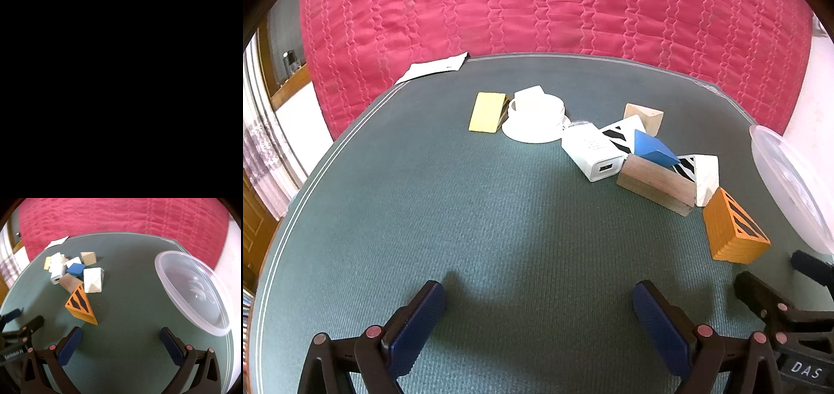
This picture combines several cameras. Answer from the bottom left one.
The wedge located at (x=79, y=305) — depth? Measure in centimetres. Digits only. 10.3
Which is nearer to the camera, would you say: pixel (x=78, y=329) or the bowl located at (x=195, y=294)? pixel (x=78, y=329)
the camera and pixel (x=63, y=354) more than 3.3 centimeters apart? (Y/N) Y
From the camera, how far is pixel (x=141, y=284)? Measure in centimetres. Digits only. 16.2
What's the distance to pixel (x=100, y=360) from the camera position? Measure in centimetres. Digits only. 9.1
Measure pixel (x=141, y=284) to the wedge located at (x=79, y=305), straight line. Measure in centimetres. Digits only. 10.9
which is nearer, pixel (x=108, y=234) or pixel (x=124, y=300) pixel (x=124, y=300)
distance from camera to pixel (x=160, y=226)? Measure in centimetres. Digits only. 35.3
